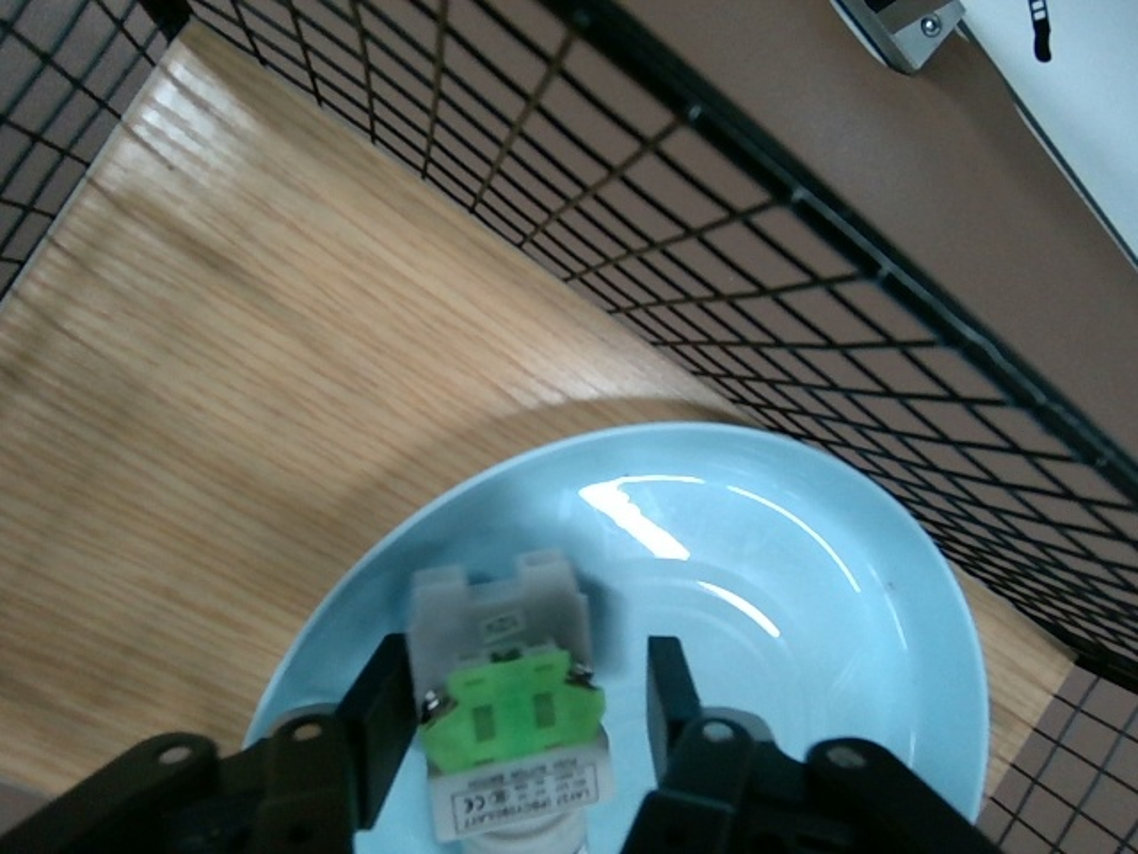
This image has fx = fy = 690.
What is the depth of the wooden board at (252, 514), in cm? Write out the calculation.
True span ~ 15.1 cm
Opposite edges: (57, 790), (465, 214)
Span in pixels = sqrt((465 - 57)**2 + (790 - 214)**2) = 706 px
Depth = focal length * true span / span in pixels = 690 * 15.1 / 706 = 14.8 cm
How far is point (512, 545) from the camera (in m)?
0.154
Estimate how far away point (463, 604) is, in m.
0.135
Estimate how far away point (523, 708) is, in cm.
13.3
